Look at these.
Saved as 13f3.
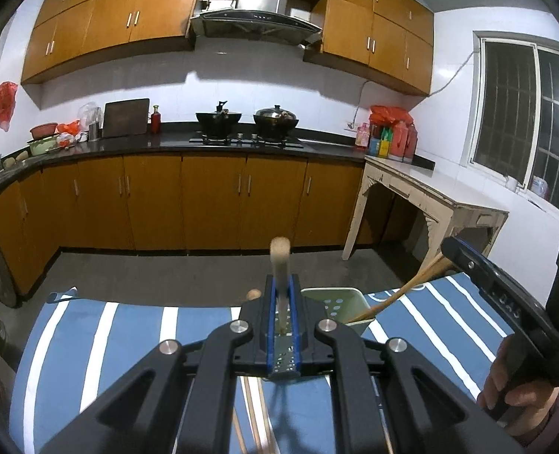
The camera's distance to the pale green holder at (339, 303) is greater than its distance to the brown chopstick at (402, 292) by seven centimetres.
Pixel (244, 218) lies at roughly one hundred forty-eight centimetres from the camera.
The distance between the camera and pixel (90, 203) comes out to one hundred thirteen centimetres.
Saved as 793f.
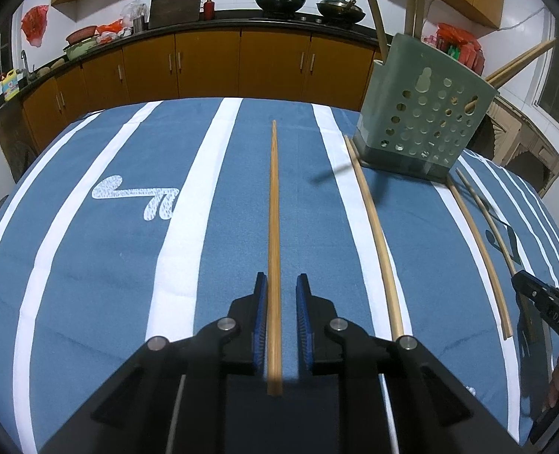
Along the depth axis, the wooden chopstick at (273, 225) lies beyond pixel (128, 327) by six centimetres.
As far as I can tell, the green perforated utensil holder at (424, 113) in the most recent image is seventeen centimetres from the camera.
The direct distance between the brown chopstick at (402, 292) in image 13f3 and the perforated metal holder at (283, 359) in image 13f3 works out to seventeen centimetres.
